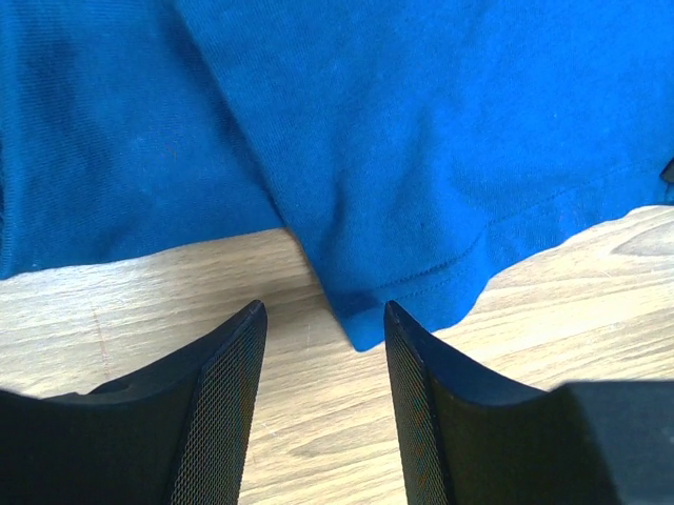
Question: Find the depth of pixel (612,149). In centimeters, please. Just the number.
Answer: 15.5

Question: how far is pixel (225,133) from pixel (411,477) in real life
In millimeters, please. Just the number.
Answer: 101

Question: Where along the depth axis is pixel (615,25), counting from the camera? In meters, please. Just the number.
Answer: 0.133

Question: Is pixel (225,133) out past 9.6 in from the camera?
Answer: no

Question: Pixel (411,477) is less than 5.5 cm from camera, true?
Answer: no

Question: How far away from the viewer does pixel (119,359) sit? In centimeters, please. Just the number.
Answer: 14.5

